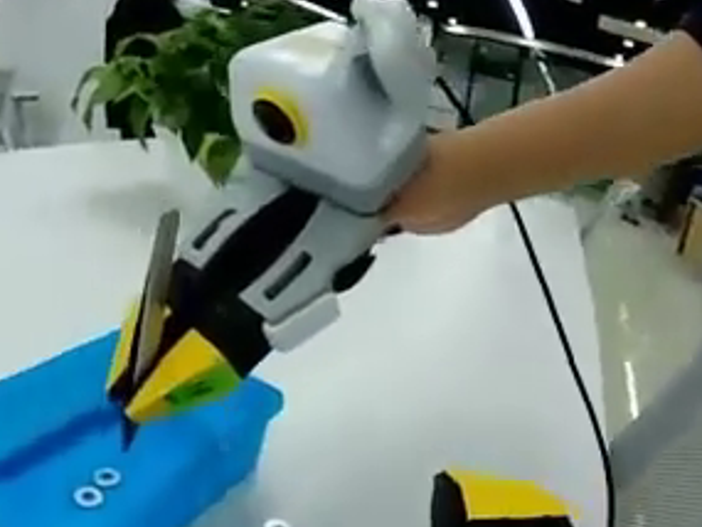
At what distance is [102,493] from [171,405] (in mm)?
101

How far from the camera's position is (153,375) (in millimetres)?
197

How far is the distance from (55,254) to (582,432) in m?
0.57

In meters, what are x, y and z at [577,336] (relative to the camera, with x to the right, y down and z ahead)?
(0.292, 0.090, 0.611)

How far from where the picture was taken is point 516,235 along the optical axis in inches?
41.59

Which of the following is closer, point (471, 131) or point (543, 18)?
point (471, 131)

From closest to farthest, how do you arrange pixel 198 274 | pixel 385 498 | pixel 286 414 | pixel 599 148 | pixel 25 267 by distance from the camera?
pixel 198 274 → pixel 599 148 → pixel 385 498 → pixel 286 414 → pixel 25 267

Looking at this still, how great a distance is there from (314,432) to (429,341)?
207 millimetres

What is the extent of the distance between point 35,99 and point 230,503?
2997 mm

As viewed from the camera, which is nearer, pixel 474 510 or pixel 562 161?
pixel 474 510

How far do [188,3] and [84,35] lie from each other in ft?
6.18

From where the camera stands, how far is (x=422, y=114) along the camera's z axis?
0.21 m

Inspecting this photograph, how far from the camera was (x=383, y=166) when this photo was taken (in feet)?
0.67

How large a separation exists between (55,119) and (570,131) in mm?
3290

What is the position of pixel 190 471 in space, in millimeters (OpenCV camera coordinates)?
(-69, 97, 218)

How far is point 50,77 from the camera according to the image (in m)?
2.78

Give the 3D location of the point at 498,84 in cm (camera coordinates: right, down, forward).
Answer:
(181.0, -197.6, 562.8)

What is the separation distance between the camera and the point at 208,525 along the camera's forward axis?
9.70 inches

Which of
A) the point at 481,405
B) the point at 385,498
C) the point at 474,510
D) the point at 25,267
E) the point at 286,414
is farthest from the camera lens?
the point at 25,267

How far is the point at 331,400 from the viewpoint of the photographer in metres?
0.39

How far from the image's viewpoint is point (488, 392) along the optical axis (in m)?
0.45

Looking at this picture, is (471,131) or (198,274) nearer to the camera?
(198,274)

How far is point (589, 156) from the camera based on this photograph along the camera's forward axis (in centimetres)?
25.5
